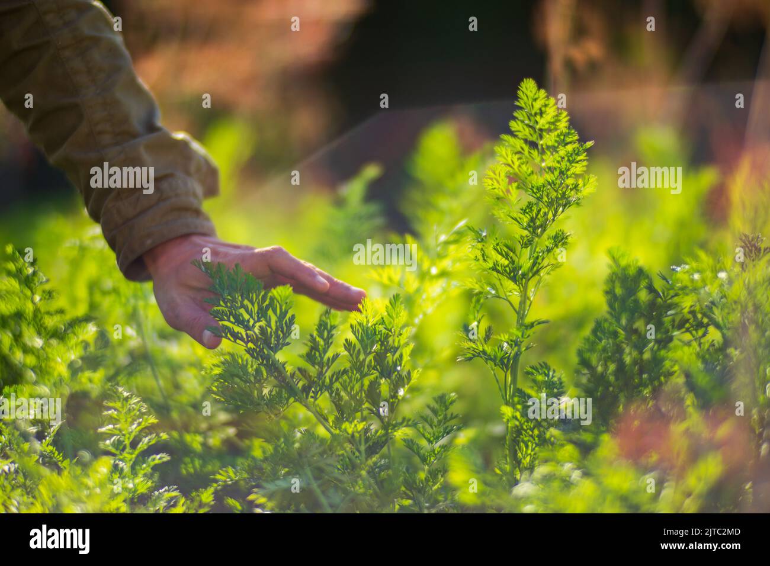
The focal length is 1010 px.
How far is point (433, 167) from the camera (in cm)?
134.6
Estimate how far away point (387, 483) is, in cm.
90.9
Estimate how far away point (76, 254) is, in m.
1.23
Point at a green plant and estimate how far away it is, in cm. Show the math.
Location: (525, 248)
Edge pixels: (500, 470), (544, 92)
Size in pixels = √((544 - 500)² + (470 - 92)²) = 381 px
True size ≈ 34.0 cm
Depth = focal length × true size / size in pixels = 1010 × 34.0 / 381 = 90.1 cm
